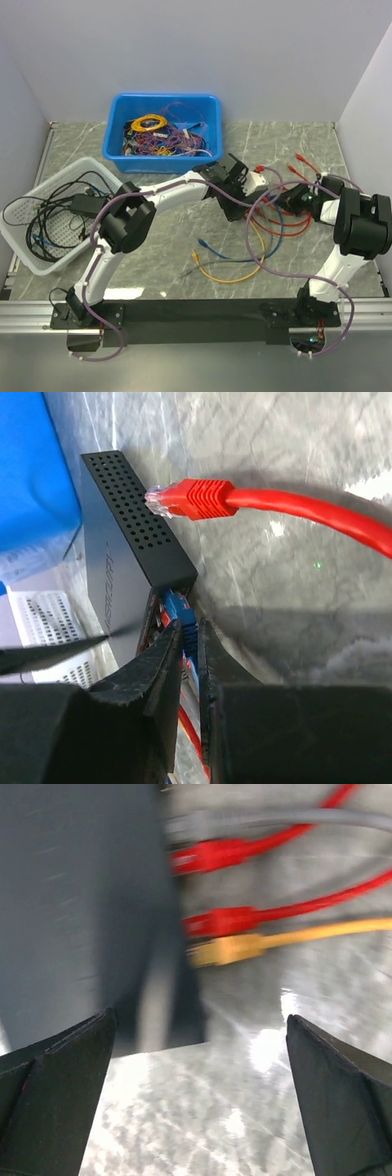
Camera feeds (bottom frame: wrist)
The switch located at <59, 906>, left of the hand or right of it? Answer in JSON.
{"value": "left"}

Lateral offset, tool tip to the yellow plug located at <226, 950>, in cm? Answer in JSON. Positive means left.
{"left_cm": -1.2}

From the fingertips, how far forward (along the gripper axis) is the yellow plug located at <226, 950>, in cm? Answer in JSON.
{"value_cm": 2.5}

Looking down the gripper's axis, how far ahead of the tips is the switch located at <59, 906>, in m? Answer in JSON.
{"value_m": 0.034}

